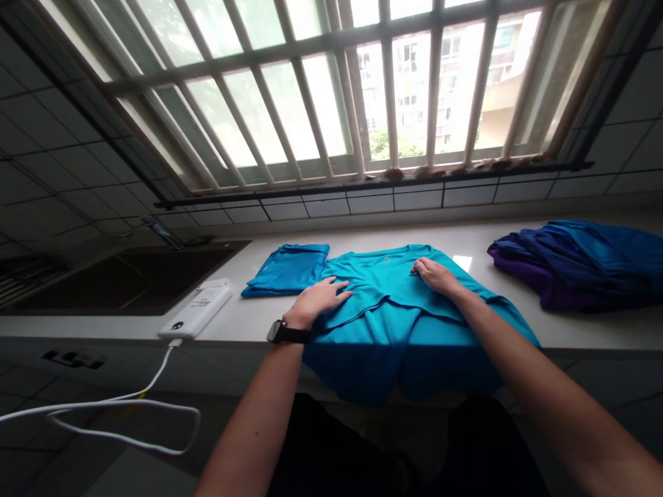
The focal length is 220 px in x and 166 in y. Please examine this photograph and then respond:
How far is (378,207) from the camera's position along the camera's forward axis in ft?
2.343

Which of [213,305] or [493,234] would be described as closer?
[213,305]

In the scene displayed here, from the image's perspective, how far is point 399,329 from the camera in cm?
33.7

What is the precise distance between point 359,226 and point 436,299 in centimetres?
51.2

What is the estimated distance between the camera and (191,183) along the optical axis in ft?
2.629

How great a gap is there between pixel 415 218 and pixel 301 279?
48.3 cm

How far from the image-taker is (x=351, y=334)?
0.361 meters

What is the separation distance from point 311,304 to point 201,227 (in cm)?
79.2

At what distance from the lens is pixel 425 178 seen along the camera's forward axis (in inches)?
23.95

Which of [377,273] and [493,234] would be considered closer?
[377,273]

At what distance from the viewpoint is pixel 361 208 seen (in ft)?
2.399

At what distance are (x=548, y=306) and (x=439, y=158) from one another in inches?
21.29

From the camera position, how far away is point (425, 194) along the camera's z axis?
2.117ft

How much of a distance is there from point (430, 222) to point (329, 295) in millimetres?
583

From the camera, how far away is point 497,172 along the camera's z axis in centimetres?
55.2

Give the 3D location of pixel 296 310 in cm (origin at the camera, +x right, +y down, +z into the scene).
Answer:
(-5.3, 13.1, 34.9)

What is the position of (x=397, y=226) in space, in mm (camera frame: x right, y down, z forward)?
(254, -112, 804)

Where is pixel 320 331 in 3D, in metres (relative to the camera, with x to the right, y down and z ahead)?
(-0.018, 0.192, 0.376)

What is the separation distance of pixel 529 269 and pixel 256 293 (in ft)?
1.852

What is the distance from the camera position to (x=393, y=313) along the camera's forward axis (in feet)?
1.223
